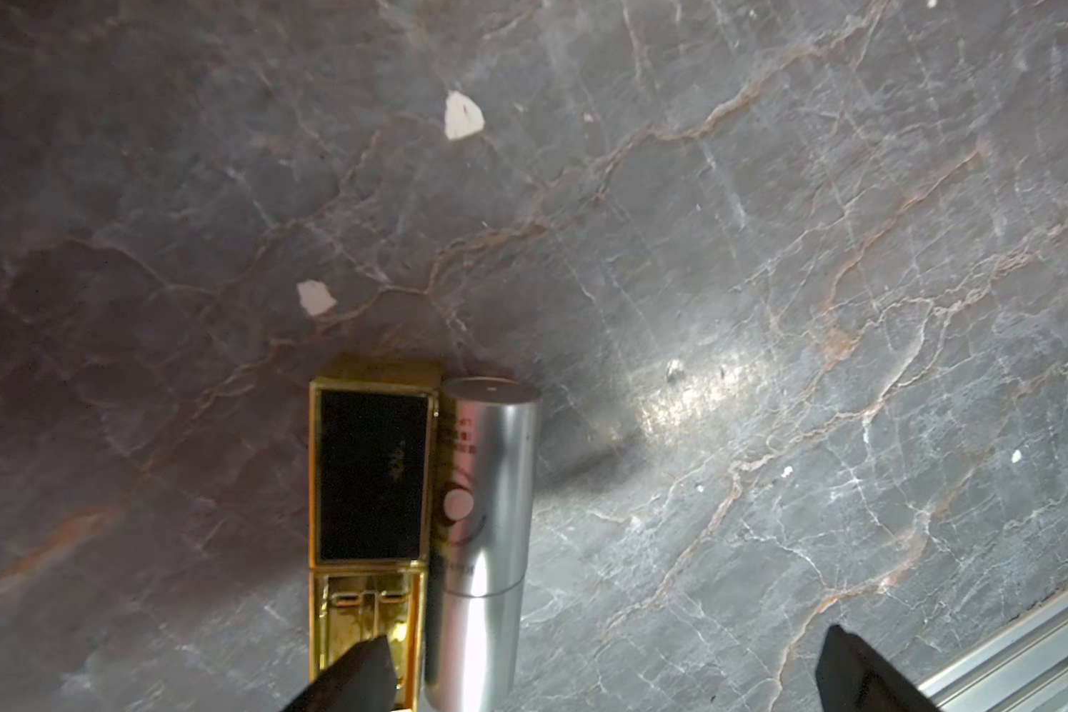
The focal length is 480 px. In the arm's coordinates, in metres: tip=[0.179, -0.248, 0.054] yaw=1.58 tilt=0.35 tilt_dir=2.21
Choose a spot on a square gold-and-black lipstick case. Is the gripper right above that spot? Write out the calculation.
Square gold-and-black lipstick case: at (376, 402)
Going straight down, the gripper lands at: (561, 535)
Gap right in the picture ~ -0.040 m
Gap up in the picture ~ 0.047 m
Picture right, in the arm's axes = (cos(yaw), sin(yaw)) = (cos(1.58), sin(1.58)) = (-0.009, 1.000)
Picture up, in the arm's axes = (-sin(yaw), cos(yaw)) = (-1.000, -0.009)
Move = gap right * picture right + gap up * picture up = -0.040 * (-0.009, 1.000) + 0.047 * (-1.000, -0.009) = (-0.047, -0.040) m
New position = tip + move = (0.179, -0.248) + (-0.047, -0.040) = (0.132, -0.288) m
Length of the move = sqrt((-0.047)**2 + (-0.040)**2) = 0.062 m
Lined up (within 0.02 m)? 0.062 >= 0.02, so no
